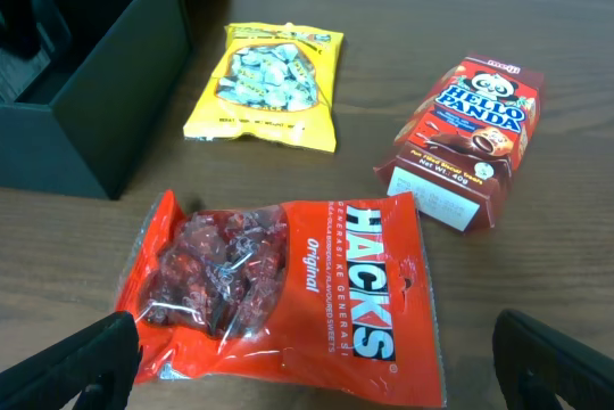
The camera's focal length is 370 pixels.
From the viewpoint of this photo, the Hello Panda pack at [464, 137] is nine inches away.
Width-wise, the Hello Panda pack at [464, 137] comes in at three inches.
